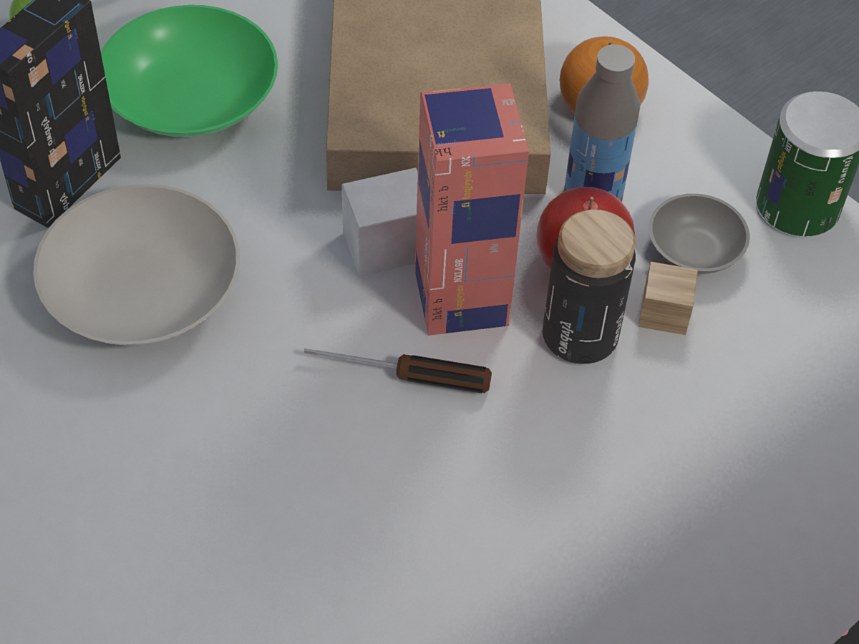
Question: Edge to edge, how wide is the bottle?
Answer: ~5 centimeters.

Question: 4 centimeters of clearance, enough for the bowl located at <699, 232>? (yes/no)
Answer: No.

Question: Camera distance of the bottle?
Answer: ~128 centimeters.

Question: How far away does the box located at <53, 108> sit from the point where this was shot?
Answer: ~128 centimeters.

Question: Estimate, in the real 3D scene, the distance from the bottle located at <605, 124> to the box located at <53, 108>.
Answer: ~45 centimeters.

